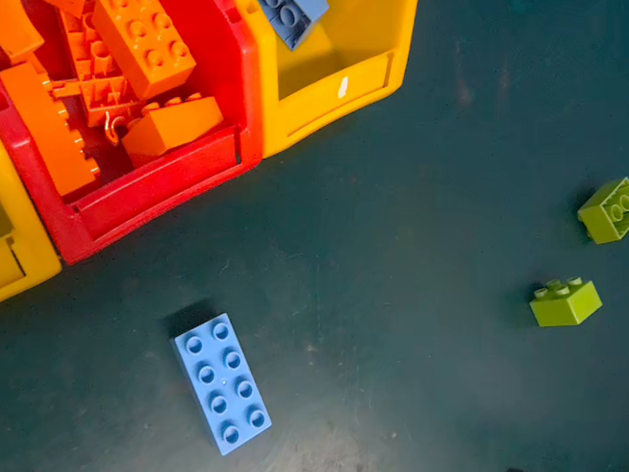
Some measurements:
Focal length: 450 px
Moving the blue brick at (x=209, y=350) which way, right or left, would make it less off-centre in the picture?
(1) left
(2) right

(2) right

Would swinging the camera right bring the blue brick at (x=209, y=350) closer to the middle of the image?
(1) no
(2) yes

(1) no

